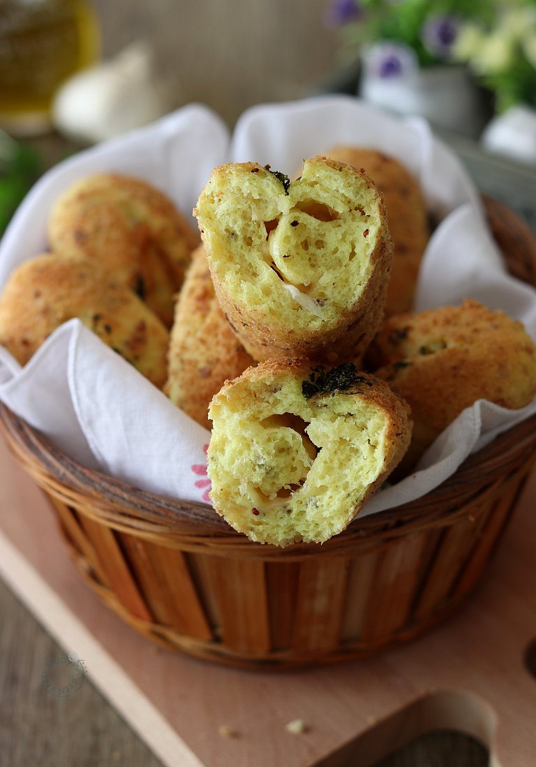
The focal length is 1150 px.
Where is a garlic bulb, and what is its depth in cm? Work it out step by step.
Position in the image: (112, 97)
Endpoints: (54, 123), (155, 77)
Span in the image = √((155 − 54)² + (123 − 77)²) = 111 px
True span ≈ 6.7 cm
Depth = focal length × true span ÷ span in the image = 1150 × 6.7 ÷ 111 = 69.4 cm
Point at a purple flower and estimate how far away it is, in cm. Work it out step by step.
Position in the image: (389, 61)
Endpoints: (363, 60), (417, 61)
Span in the image = √((417 − 363)² + (61 − 60)²) = 54 px
True span ≈ 2.9 cm
Depth = focal length × true span ÷ span in the image = 1150 × 2.9 ÷ 54 = 61.8 cm
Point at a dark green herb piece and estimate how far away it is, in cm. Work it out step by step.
Position in the image: (334, 381)
Endpoints: (301, 385), (370, 381)
Span in the image = √((370 − 301)² + (385 − 381)²) = 69 px
True span ≈ 1.9 cm
Depth = focal length × true span ÷ span in the image = 1150 × 1.9 ÷ 69 = 31.7 cm
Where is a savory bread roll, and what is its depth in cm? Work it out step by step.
Position in the image: (296, 257)
Endpoints: (243, 163), (354, 355)
Span in the image = √((354 − 243)² + (355 − 163)²) = 222 px
True span ≈ 6.0 cm
Depth = focal length × true span ÷ span in the image = 1150 × 6.0 ÷ 222 = 31.1 cm
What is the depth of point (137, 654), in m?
0.414
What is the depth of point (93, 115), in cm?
68.2
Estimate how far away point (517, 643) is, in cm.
41.2
